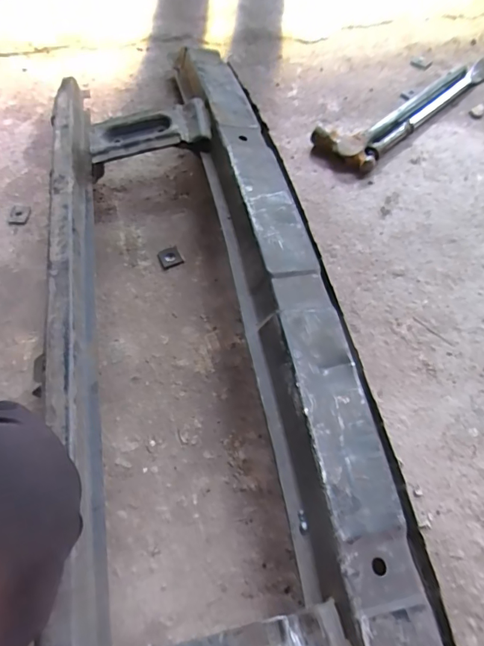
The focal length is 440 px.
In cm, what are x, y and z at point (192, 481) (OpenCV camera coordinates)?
(-5.8, 18.6, 51.5)

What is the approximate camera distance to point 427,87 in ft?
2.82

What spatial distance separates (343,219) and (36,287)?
489mm

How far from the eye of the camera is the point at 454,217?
702 mm

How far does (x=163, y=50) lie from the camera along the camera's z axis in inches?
37.75

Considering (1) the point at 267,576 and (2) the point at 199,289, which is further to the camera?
(2) the point at 199,289

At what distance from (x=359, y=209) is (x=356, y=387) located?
376mm

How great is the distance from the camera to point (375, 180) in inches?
29.30

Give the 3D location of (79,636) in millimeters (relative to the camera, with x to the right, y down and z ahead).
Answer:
(-136, 263, 369)

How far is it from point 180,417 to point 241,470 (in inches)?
3.96

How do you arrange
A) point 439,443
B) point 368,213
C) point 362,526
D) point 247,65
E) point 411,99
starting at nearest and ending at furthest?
1. point 362,526
2. point 439,443
3. point 368,213
4. point 411,99
5. point 247,65

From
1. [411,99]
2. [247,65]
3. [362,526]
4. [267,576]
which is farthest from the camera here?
[247,65]

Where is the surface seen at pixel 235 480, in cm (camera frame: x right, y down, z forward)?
(-0.8, 18.4, 51.2)

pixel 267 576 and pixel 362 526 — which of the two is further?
pixel 267 576

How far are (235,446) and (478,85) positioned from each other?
838 millimetres

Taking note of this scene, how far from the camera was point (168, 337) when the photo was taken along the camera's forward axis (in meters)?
0.61

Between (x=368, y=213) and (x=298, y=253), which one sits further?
(x=368, y=213)

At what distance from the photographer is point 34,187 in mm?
760

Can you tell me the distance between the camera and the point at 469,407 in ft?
1.78

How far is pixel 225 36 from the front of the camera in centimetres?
98.0

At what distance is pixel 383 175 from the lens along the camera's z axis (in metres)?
0.75

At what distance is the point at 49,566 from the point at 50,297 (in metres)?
0.34

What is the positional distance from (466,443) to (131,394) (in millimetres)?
417
